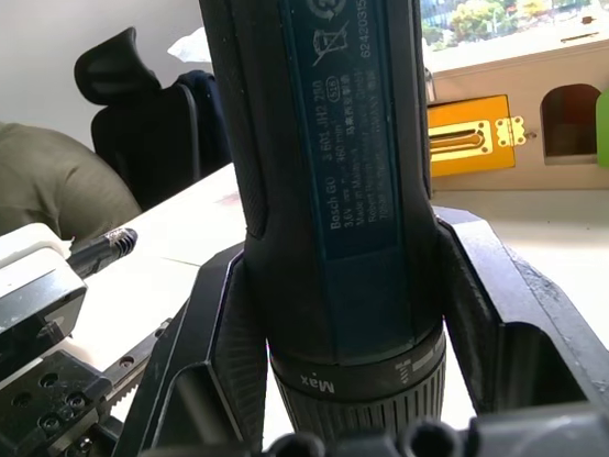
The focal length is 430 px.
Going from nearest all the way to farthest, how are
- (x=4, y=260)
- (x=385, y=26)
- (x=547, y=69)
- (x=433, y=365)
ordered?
1. (x=385, y=26)
2. (x=433, y=365)
3. (x=4, y=260)
4. (x=547, y=69)

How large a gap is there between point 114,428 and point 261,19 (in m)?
0.155

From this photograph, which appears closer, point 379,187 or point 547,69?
point 379,187

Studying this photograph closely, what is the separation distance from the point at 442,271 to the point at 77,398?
0.140 m

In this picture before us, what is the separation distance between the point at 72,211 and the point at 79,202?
22 millimetres

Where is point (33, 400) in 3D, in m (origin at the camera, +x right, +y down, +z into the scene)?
(-0.094, 0.060, 0.149)

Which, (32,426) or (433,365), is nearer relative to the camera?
(433,365)

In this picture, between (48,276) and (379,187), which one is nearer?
(379,187)

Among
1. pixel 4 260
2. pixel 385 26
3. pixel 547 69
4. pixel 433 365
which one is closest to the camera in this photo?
pixel 385 26

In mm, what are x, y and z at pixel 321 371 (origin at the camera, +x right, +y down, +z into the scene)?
(3, 26, 79)

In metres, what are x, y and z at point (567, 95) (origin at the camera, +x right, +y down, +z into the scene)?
(0.166, -0.084, 0.264)

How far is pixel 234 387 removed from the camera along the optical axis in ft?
0.221

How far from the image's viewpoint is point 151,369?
6.3 centimetres

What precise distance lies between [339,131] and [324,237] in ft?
0.055

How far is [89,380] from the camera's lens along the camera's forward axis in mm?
157

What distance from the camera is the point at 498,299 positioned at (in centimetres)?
6.1

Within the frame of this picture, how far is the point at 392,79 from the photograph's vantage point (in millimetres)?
64

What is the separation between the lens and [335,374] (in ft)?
0.258

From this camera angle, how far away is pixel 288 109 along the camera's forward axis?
6.2 centimetres

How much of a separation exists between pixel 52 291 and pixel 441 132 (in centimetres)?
26.0

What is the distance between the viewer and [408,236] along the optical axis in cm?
7.2

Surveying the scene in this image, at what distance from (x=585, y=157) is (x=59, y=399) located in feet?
1.028

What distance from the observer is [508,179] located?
0.306 metres
